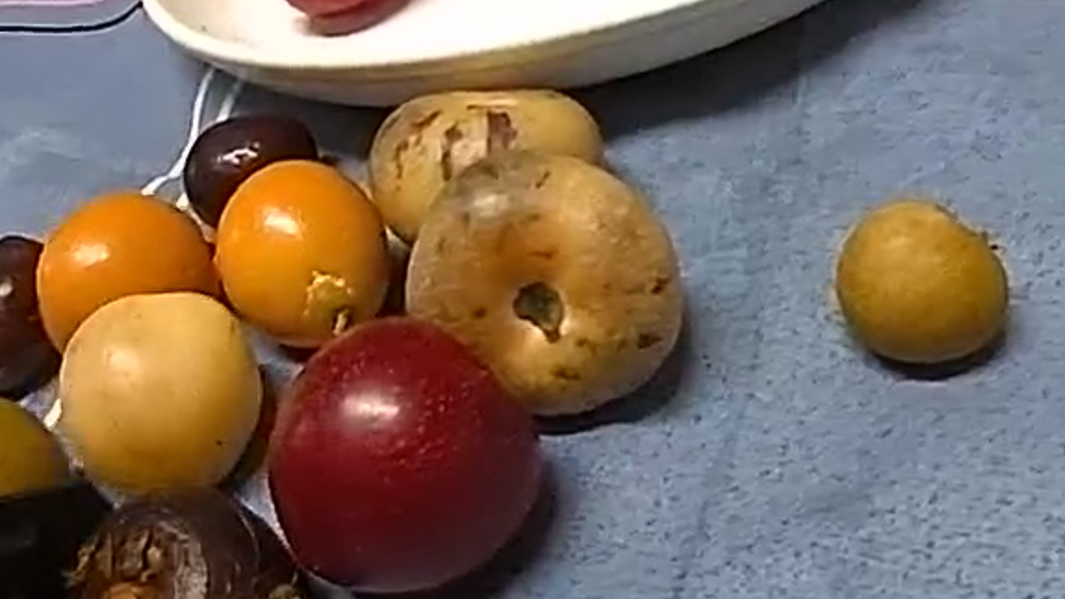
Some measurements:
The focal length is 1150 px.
1. In physical terms, which is narrower: the speckled yellow fruit located at (917, 286) or the dark red fruit located at (403, 470)?
(A) the dark red fruit (B) the speckled yellow fruit
B
2. quick one: does the dark red fruit located at (403, 470) move right or left to get to the speckled yellow fruit located at (917, 286)?
(A) left (B) right
B
3. To be placed on the speckled yellow fruit located at (917, 286), does the dark red fruit located at (403, 470) have to go down or up in the frame?
(A) up (B) down
A
